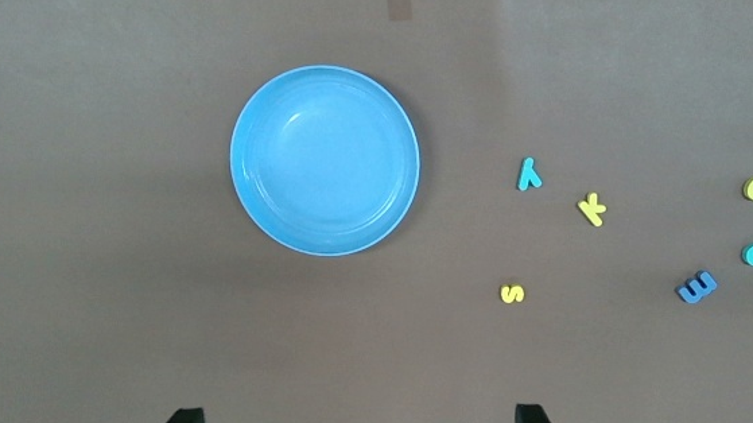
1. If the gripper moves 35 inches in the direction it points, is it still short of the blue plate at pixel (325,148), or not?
nope
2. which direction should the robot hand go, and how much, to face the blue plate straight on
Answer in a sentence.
The offset is 2.6 inches left and 4.0 inches up.
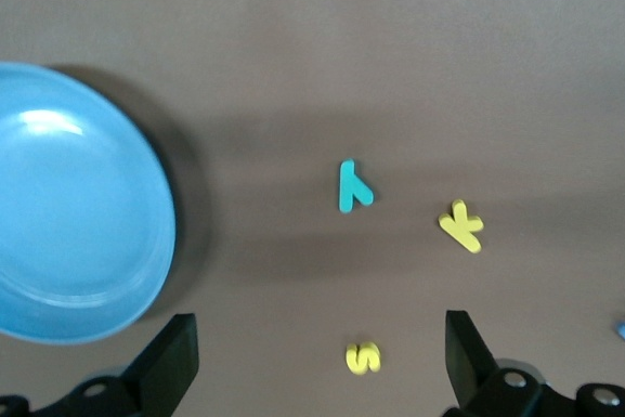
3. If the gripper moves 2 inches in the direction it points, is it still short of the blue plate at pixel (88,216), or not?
yep
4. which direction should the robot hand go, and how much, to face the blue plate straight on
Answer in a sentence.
The offset is 7.0 inches left and 0.4 inches up.
